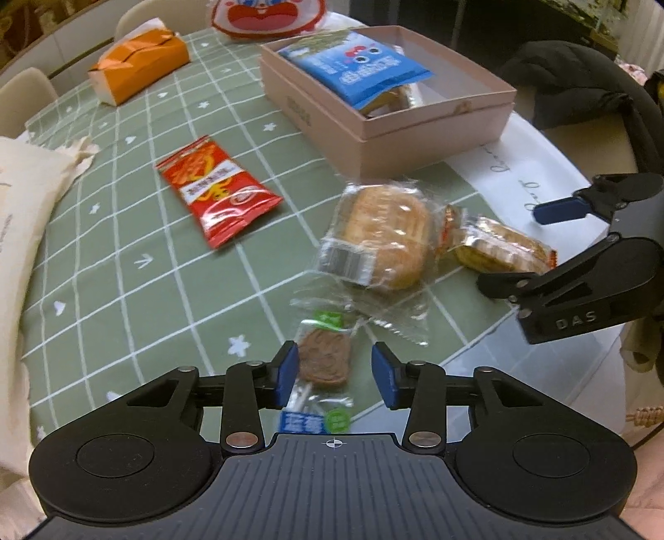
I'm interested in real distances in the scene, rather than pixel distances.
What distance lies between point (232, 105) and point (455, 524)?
38.9 cm

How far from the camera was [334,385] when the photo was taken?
168mm

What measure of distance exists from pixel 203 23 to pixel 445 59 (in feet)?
2.881

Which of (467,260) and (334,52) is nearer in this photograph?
(467,260)

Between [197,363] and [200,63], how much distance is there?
0.472 metres

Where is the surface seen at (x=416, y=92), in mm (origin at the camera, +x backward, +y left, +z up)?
(-260, -80, 178)

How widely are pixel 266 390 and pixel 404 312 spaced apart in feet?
0.402

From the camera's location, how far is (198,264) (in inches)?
8.23

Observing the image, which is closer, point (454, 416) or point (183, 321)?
point (454, 416)

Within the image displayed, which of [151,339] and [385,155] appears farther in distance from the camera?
[385,155]

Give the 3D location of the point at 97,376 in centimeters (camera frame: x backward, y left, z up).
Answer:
(-16.5, 16.9, -7.3)

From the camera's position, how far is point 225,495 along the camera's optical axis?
4.3cm

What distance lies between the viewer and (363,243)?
7.00 inches

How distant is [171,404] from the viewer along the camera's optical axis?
0.223 ft

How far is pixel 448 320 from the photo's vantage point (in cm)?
19.1

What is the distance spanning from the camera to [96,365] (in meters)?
0.169

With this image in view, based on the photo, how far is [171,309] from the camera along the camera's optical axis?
0.630 ft

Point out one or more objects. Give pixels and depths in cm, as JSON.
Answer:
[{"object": "brown cookie", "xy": [325, 360], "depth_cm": 16.9}]
